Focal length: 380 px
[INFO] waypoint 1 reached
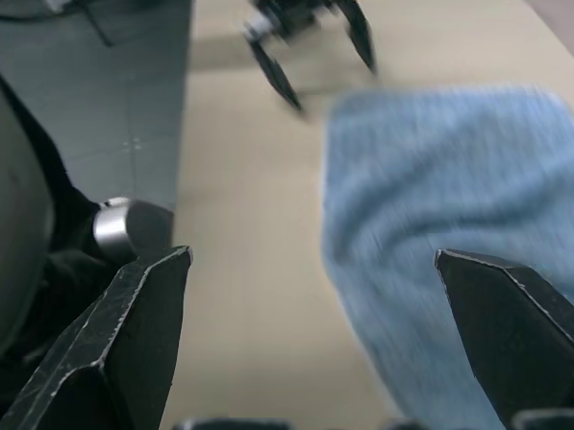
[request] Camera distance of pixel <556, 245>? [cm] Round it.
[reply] Around 24 cm.
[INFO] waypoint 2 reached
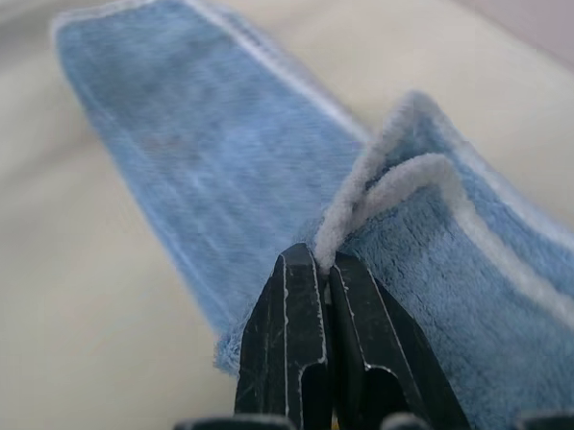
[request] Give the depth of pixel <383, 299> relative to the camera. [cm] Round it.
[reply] The depth is 7 cm.
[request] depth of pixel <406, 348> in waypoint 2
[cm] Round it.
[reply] Approximately 6 cm.
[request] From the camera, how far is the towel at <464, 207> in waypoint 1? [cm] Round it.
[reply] Roughly 26 cm from the viewpoint.
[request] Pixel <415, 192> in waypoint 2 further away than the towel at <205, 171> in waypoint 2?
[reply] No
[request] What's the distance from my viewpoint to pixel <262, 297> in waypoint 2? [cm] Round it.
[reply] Roughly 7 cm from the viewpoint.
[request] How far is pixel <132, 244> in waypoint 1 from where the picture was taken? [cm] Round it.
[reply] Close to 40 cm.
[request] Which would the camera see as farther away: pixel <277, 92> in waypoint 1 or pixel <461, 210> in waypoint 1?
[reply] That would be pixel <277, 92> in waypoint 1.
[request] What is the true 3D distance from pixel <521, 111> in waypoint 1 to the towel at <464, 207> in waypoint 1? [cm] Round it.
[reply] Straight line: 12 cm.
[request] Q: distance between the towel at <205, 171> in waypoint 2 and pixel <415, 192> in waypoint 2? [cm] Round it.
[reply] Best guess: 10 cm.
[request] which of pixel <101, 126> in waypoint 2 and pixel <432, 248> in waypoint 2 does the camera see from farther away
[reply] Pixel <101, 126> in waypoint 2 sits farther back.
